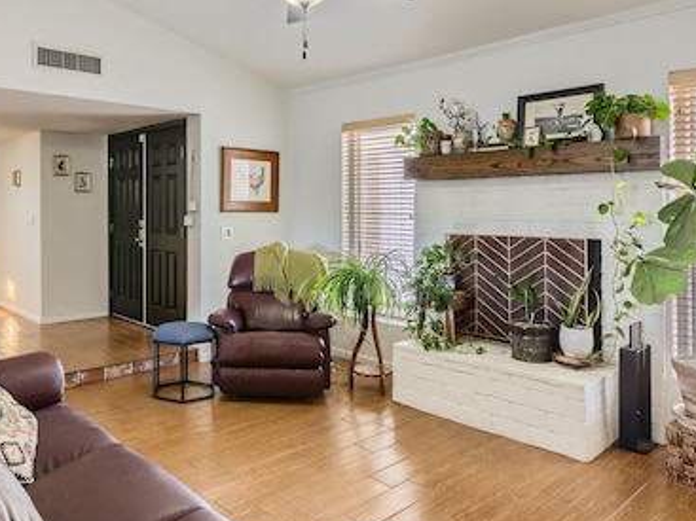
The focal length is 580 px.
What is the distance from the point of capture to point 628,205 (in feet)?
11.8

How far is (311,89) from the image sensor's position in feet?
16.8

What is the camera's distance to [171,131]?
4.97 meters

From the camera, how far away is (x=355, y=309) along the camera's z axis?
416cm

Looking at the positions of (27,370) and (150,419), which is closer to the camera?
(27,370)

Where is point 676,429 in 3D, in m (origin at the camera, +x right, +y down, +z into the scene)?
(1.53, 0.80, 3.16)

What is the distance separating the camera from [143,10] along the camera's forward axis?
13.1 feet

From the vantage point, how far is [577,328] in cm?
366

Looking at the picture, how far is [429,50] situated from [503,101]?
64 centimetres

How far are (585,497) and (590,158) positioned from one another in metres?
1.81

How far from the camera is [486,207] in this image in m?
4.12

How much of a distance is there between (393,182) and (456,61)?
1032mm

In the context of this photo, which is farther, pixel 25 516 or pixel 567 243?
pixel 567 243

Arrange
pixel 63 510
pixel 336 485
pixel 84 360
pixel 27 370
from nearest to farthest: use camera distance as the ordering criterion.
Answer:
1. pixel 63 510
2. pixel 27 370
3. pixel 336 485
4. pixel 84 360

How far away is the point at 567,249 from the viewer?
381 centimetres

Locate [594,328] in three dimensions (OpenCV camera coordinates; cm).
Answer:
(142, 39, 377)

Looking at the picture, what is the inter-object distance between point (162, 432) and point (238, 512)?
1004mm

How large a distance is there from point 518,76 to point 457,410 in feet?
7.15

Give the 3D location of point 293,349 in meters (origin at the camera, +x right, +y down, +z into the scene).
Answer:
(-0.38, 0.58, 3.83)

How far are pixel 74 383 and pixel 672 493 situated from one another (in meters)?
3.58

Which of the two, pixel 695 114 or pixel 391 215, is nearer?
pixel 695 114

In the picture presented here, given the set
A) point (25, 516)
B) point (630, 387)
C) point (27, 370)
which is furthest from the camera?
point (630, 387)

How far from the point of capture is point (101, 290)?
606 centimetres
